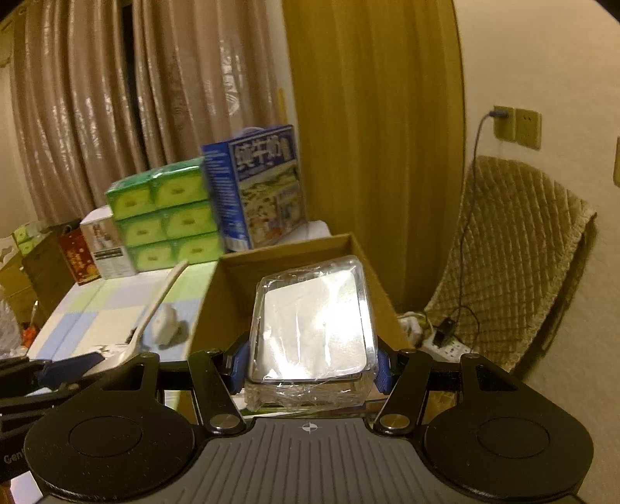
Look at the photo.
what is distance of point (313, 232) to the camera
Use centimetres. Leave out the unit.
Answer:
75.0
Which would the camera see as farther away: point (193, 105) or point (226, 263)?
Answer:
point (193, 105)
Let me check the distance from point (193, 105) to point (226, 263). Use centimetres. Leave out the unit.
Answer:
126.9
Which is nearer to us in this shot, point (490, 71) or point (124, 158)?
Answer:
point (490, 71)
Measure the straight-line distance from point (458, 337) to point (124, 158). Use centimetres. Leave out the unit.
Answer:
178.2
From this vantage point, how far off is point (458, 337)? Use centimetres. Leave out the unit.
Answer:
73.4
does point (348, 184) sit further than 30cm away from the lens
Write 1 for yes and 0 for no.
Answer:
1
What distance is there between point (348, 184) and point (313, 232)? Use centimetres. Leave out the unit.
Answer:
16.7
